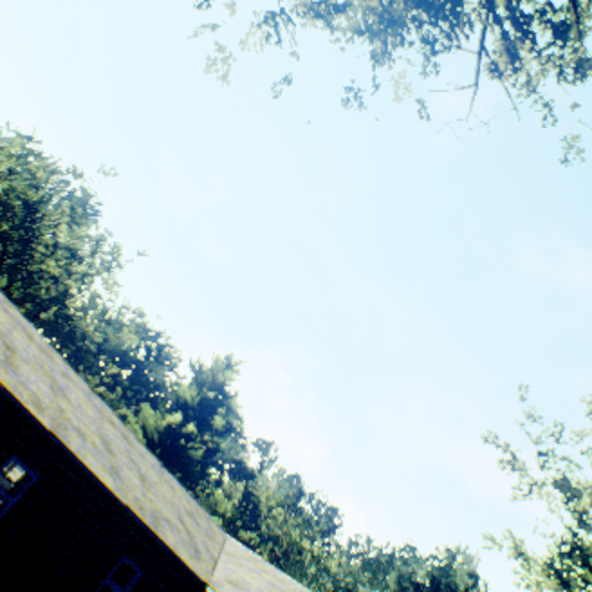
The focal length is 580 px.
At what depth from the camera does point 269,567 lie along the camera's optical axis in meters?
25.4

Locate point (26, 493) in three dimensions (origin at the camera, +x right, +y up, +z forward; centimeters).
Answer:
(-722, -513, 1671)

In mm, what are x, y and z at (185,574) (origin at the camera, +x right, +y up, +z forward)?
(-3587, -8900, 20574)

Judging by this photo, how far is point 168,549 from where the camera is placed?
730 inches

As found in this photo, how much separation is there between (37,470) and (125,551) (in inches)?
162

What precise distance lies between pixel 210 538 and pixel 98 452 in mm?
8190

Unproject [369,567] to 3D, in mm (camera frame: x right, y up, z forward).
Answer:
(8565, -30338, 71110)

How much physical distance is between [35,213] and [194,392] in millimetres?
25015

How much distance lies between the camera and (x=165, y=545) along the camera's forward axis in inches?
726

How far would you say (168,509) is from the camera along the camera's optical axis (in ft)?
69.7

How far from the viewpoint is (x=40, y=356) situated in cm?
1932

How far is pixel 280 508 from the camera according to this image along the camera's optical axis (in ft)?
271

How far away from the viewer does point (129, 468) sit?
20099mm

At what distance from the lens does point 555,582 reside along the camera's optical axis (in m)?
32.1

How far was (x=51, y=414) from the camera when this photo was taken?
1641 centimetres
